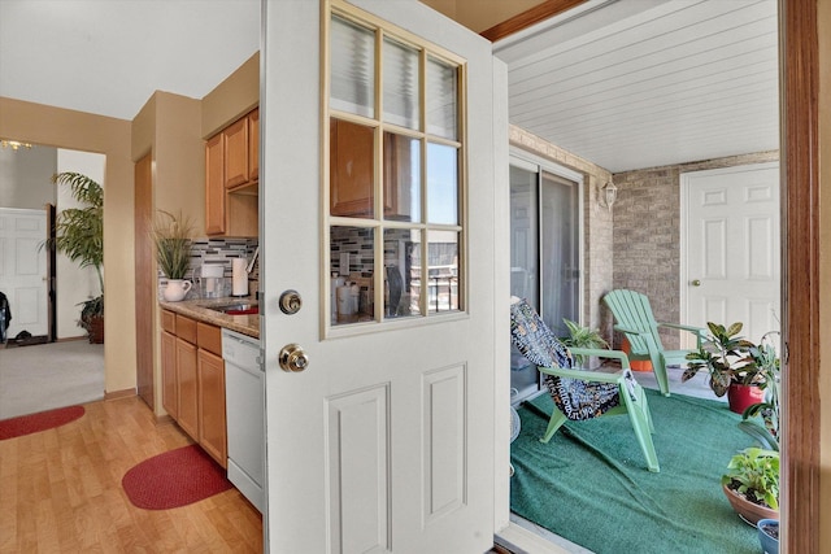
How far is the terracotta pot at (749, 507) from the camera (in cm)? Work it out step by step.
Edges: (723, 491), (779, 518)
True size ≈ 26.8 cm
Apparent size = √((779 - 723)² + (518 - 491)²) = 62 px
Focal length ≈ 410 px
Distance = focal length × true size / apparent size = 410 × 26.8 / 62 = 177.2 cm
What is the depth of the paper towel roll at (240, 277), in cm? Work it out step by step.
Edges: (240, 257), (240, 296)
True size ≈ 32.4 cm
Apparent size = 296 - 257 = 39 px
Distance = focal length × true size / apparent size = 410 × 32.4 / 39 = 340.6 cm
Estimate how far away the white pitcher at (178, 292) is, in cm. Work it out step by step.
Edges: (162, 289), (190, 289)
True size ≈ 21.0 cm
Apparent size = 190 - 162 = 28 px
Distance = focal length × true size / apparent size = 410 × 21.0 / 28 = 307.5 cm
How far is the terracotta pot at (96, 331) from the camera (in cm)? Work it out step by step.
Edges: (96, 315), (96, 344)
True size ≈ 39.2 cm
Apparent size = 344 - 315 = 29 px
Distance = focal length × true size / apparent size = 410 × 39.2 / 29 = 554.2 cm
